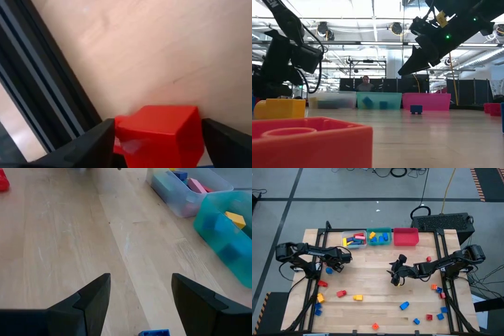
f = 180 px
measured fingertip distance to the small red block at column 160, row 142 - 3 centimeters
